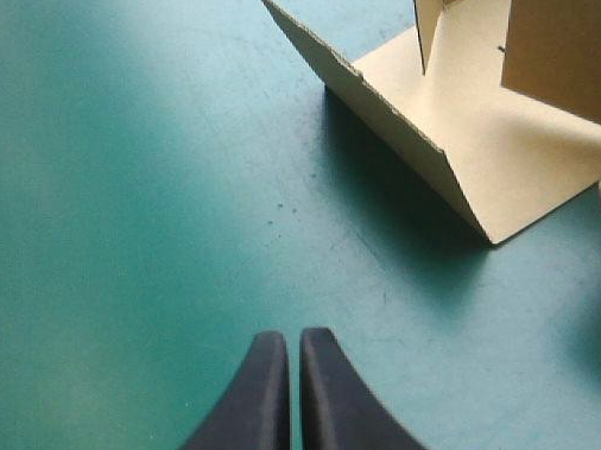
**For this image, determine the depth of the surface at x=221, y=116. Roughly is fine.**
441 millimeters

**Which sits in front relative to the camera, the surface at x=65, y=197 or the surface at x=210, y=398?**
the surface at x=210, y=398

**Can you estimate how far the surface at x=65, y=197 is from the surface at x=523, y=290? Roughly is fine.**
316 millimeters

**From where this photo was taken, how far away is the surface at x=580, y=258? Roughly is fine.**
311 millimeters

